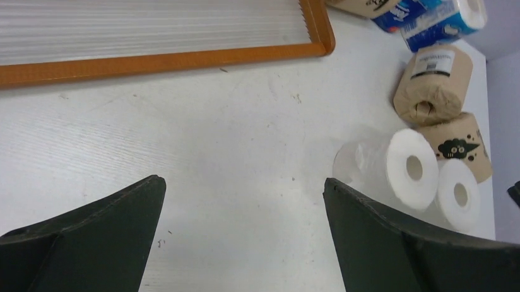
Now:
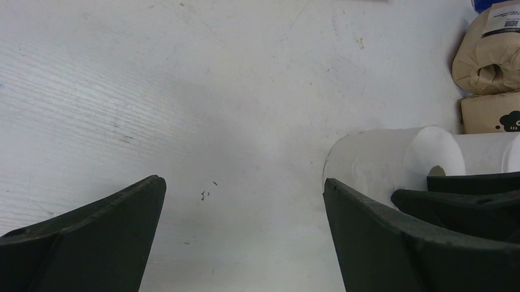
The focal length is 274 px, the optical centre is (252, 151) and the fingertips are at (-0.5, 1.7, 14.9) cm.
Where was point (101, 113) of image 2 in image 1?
[72, 187]
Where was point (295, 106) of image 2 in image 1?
[239, 160]
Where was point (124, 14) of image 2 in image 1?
[89, 110]
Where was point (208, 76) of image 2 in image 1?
[159, 146]
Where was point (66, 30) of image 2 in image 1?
[45, 129]
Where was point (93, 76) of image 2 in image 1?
[66, 160]
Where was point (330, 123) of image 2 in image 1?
[274, 170]
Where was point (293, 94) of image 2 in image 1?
[236, 150]
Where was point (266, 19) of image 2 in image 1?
[207, 94]
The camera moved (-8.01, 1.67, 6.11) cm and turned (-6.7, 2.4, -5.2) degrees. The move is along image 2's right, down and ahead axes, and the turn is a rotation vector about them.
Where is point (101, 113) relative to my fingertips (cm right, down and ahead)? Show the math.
Match in image 1: (72, 187)
Lens distortion: small
Corrected for the turn = (72, 187) rotated by (6.7, -2.4, 5.2) degrees = (55, 138)
Disparity in x = 55 - 101 = -46 px
Pixels from centre = 55 - 252 = -197 px
Depth = (focal length * move right - pixels from centre * move ahead) / disparity = (274 * (-8.01) - (-197) * 6.11) / (-46) = (-2194.74 - (-1203.67)) / (-46) = -991.07 / (-46) = 21.5 cm
Right of the camera ~ -12.0 cm
Down from the camera ~ -3.1 cm
From the fingertips = (right, down, depth) - fingertips = (-12.0, -3.1, 21.5) - (-0.5, 1.7, 14.9) = (-11.5, -4.8, 6.6) cm
Between the fingers? no
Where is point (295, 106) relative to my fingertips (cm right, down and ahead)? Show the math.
Match in image 1: (239, 160)
Lens distortion: small
Corrected for the turn = (239, 160) rotated by (6.7, -2.4, 5.2) degrees = (228, 126)
Disparity in x = 228 - 295 = -67 px
Pixels from centre = 228 - 252 = -24 px
Depth = (focal length * move right - pixels from centre * move ahead) / disparity = (274 * (-8.01) - (-24) * 6.11) / (-67) = (-2194.74 - (-146.64)) / (-67) = -2048.1 / (-67) = 30.6 cm
Right of the camera = (x - centre x) * depth / focal length = (295 - 252) * 30.6 / 274 = 4.8 cm
Down from the camera = (y - centre y) * depth / focal length = (106 - 151) * 30.6 / 274 = -5.0 cm
From the fingertips = (right, down, depth) - fingertips = (4.8, -5.0, 30.6) - (-0.5, 1.7, 14.9) = (5.3, -6.7, 15.7) cm
Between the fingers? no
